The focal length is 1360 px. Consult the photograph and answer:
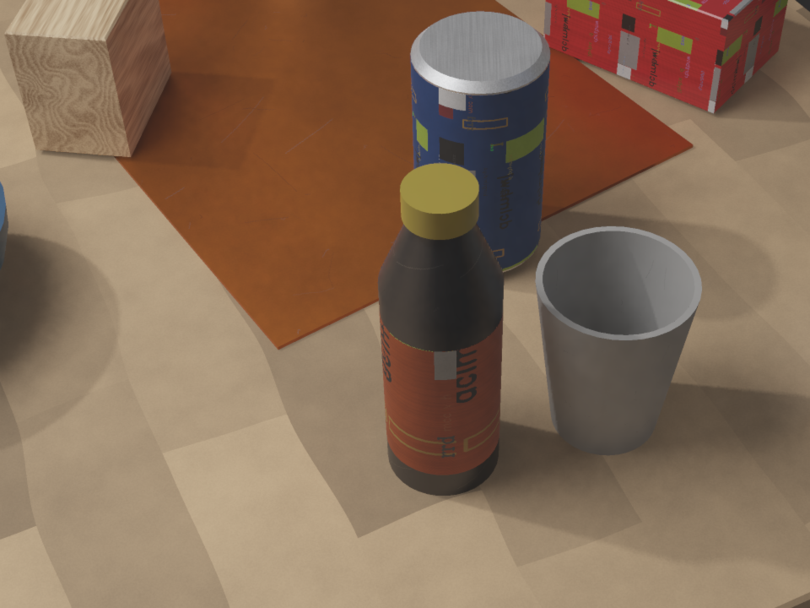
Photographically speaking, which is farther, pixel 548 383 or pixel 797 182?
pixel 797 182

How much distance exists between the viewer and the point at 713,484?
2.000 ft

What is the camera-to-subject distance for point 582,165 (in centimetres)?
76.9

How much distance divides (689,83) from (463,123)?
218 millimetres

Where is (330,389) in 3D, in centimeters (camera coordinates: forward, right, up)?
(65.7, -3.6, -4.1)

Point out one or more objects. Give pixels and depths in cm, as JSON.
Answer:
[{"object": "can", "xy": [487, 119], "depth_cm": 63.2}, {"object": "bottle", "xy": [441, 336], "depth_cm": 53.7}]

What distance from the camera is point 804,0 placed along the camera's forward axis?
2136 mm

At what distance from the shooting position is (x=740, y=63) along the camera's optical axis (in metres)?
0.798

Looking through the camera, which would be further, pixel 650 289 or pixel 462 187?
pixel 650 289

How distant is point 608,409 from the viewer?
0.594 m

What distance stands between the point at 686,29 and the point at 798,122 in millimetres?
88

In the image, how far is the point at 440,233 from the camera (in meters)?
0.513

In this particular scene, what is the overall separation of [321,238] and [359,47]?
180 millimetres

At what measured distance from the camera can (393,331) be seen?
548mm

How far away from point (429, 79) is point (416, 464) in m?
0.177

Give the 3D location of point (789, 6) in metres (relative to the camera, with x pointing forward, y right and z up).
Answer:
(0.882, 0.249, 0.192)

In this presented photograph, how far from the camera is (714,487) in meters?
0.608

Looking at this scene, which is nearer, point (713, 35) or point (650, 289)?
point (650, 289)
